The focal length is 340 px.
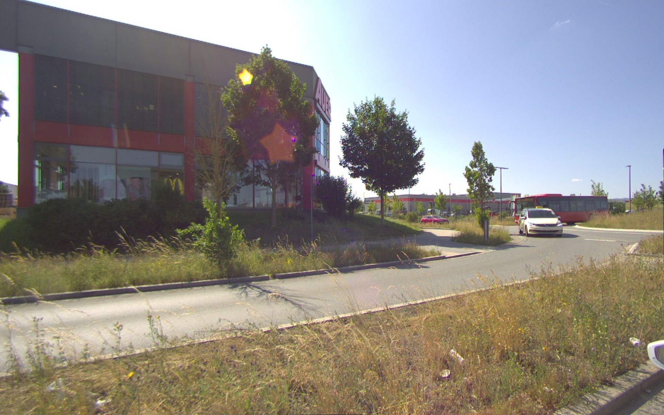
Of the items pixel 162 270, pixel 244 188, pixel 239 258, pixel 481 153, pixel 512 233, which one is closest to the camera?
pixel 162 270

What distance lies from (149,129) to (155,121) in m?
0.58

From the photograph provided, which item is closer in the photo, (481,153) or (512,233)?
(512,233)

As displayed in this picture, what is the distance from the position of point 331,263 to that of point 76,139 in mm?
17614

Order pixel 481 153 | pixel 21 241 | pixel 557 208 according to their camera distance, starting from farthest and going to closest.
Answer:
pixel 557 208 > pixel 481 153 > pixel 21 241

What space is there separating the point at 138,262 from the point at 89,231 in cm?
531

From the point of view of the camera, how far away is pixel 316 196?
2458cm

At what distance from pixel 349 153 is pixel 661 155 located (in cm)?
1367

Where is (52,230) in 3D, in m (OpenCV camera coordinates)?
(-9.87, 0.67, 11.88)

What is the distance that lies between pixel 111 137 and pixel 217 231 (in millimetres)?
15118

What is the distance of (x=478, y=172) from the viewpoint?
79.1 feet

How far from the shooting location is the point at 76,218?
1198 cm

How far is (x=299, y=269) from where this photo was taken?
30.8ft

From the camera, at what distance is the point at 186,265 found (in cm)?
880

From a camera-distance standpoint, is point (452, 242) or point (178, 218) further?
point (452, 242)

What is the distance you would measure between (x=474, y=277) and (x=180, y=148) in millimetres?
19612

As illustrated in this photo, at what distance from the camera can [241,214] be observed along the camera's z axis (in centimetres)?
2042

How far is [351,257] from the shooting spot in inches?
420

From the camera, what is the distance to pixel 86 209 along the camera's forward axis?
1236 cm

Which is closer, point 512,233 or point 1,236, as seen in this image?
point 1,236

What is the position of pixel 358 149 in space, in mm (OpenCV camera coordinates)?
(1418, -3524, 20577)

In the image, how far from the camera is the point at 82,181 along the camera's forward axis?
21.8 metres

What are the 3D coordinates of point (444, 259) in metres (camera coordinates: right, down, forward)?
(3.65, 1.58, 11.36)
